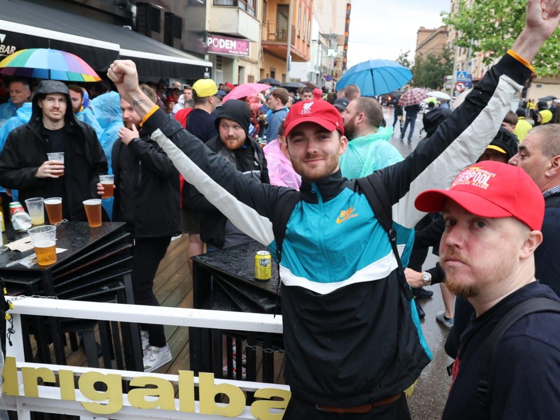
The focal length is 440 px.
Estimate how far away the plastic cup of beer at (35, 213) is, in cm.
317.8
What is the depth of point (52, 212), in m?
3.248
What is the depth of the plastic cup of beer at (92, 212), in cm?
321.7
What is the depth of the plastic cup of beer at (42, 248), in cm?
254.1
